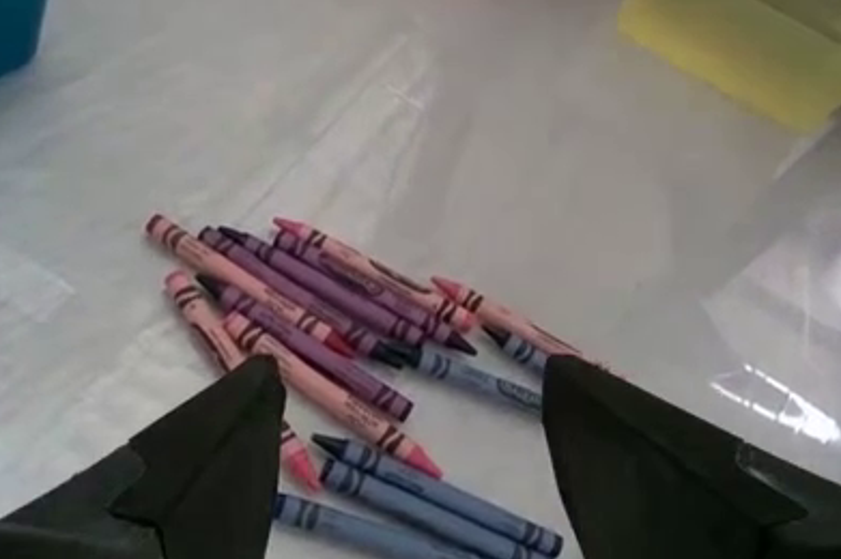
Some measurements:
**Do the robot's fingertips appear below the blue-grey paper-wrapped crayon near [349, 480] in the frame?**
No.

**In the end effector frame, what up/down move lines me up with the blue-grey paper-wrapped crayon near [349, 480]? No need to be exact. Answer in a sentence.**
According to the wrist camera, the blue-grey paper-wrapped crayon near [349, 480] sits relative to the claw's center line at 8 centimeters down.

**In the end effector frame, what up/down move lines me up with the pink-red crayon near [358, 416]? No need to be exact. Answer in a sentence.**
According to the wrist camera, the pink-red crayon near [358, 416] sits relative to the claw's center line at 7 centimeters down.

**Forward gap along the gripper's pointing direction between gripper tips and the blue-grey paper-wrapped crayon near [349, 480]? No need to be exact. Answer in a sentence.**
Along where the gripper points, the separation between its tips and the blue-grey paper-wrapped crayon near [349, 480] is 9 centimeters.

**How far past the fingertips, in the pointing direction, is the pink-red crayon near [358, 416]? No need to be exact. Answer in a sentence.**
The forward offset of the pink-red crayon near [358, 416] from the gripper's fingertips along the gripper's axis is 10 centimeters.

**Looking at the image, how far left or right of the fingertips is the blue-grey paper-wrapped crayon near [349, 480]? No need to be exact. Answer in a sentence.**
The left-right offset of the blue-grey paper-wrapped crayon near [349, 480] with respect to the end effector is 1 centimeter to the left.

